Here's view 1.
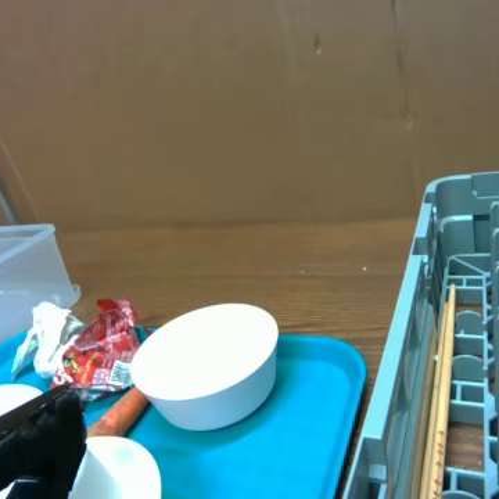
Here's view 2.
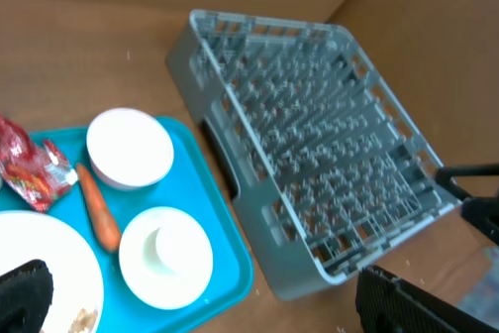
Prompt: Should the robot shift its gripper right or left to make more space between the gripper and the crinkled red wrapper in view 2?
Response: right

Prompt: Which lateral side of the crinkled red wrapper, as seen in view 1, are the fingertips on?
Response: right

